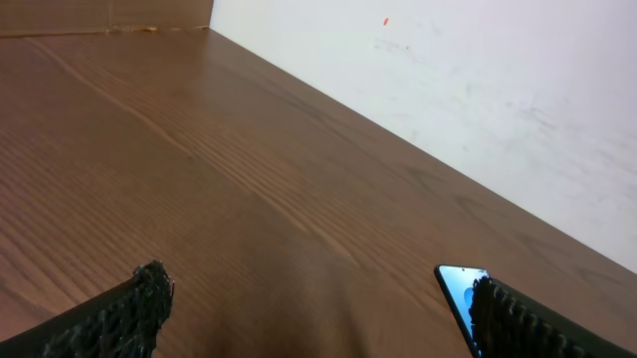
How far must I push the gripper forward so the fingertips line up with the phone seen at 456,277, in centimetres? Close to 19.8 centimetres.
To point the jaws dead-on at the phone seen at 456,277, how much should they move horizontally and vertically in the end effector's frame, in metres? The gripper should go 0.148 metres to the right and 0.180 metres down.
